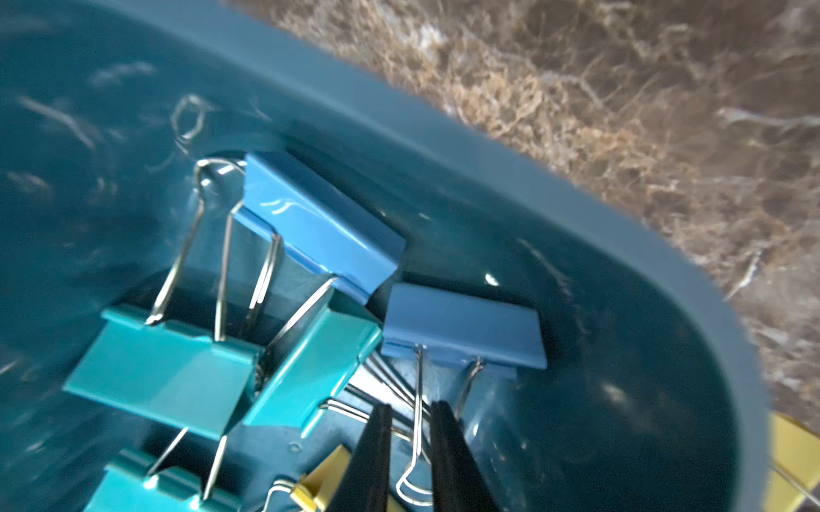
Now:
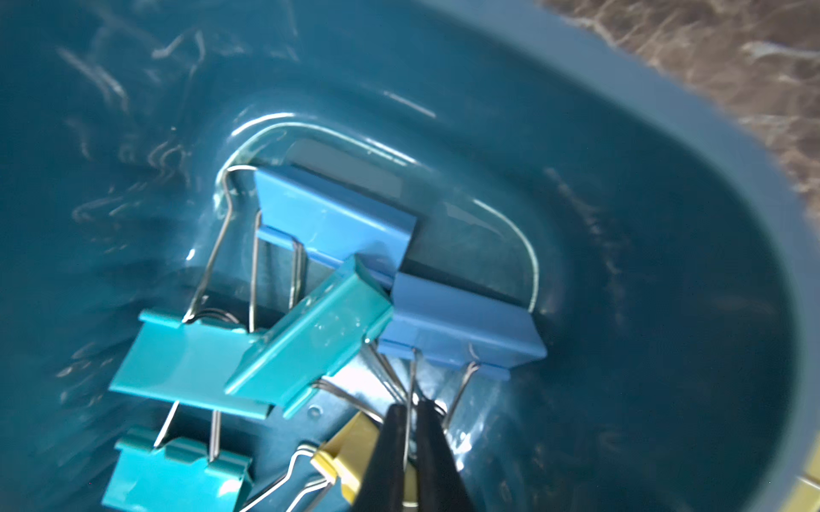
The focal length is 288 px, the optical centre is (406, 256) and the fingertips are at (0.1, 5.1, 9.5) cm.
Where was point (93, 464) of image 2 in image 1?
[61, 483]
